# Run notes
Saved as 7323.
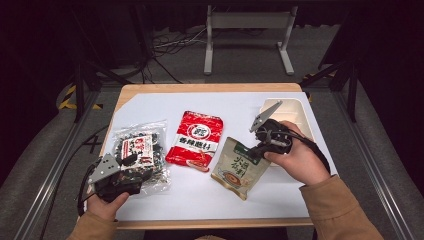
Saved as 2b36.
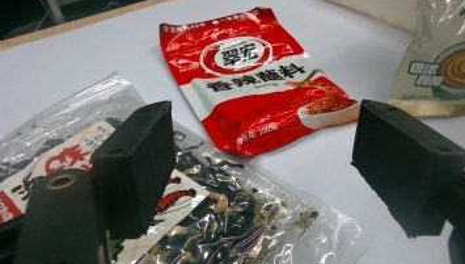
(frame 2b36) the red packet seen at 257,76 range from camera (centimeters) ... 30.5
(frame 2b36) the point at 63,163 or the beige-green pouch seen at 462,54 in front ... point at 63,163
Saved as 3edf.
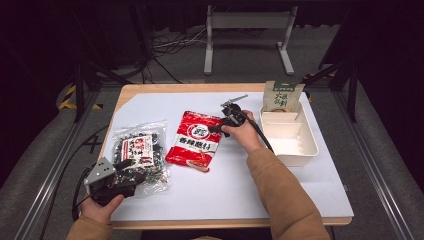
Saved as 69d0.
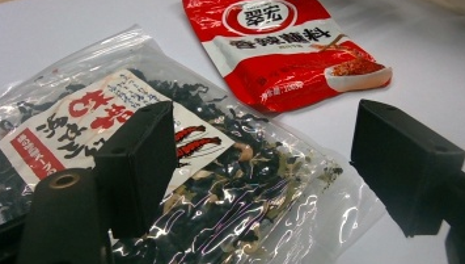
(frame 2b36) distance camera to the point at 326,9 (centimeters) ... 43.8
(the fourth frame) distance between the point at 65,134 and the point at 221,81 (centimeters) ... 12.9
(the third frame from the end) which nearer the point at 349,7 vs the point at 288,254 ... point at 288,254
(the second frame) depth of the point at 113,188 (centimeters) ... 7.6
